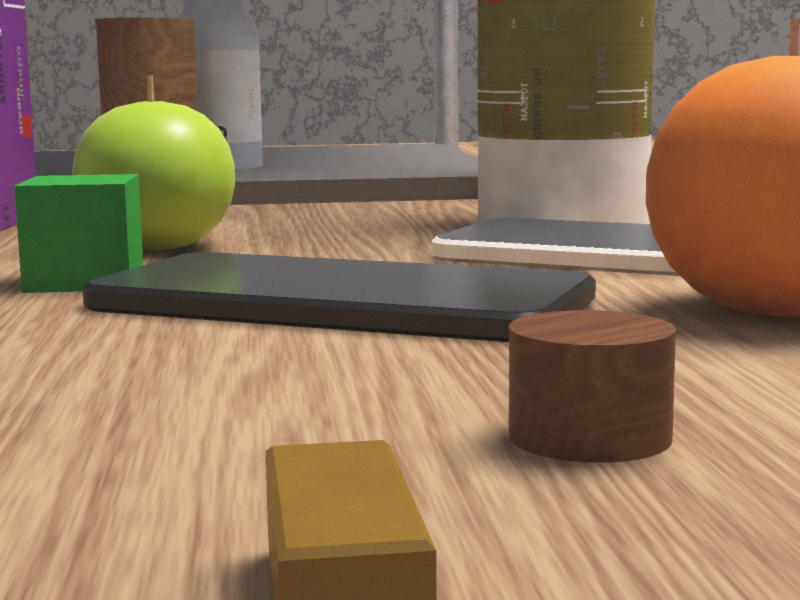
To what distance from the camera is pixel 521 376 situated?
0.238 meters

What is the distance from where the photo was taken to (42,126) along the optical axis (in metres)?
4.643

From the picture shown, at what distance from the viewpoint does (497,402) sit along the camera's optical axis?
0.274m

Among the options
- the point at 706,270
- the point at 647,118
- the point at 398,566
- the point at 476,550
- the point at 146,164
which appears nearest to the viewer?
the point at 398,566

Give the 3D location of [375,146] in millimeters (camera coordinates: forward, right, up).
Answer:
(893, -17, 110)

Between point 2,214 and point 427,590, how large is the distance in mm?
453

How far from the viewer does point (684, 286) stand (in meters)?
0.407

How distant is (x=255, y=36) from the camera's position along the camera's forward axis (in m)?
0.722

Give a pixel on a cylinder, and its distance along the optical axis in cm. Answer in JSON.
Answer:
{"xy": [591, 385], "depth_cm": 23.0}

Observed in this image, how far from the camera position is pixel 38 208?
0.405m

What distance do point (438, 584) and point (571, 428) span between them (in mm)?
61

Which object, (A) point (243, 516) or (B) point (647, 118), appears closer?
(A) point (243, 516)

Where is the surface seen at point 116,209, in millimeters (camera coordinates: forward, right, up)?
(407, -92, 29)

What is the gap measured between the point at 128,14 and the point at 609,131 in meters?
4.141

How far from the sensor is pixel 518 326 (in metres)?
0.245

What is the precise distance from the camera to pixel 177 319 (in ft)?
1.198

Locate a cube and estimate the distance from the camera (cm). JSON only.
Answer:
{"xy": [76, 229], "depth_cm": 40.7}

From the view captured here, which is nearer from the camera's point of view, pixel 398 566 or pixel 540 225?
pixel 398 566

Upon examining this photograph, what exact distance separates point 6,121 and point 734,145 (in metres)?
0.360
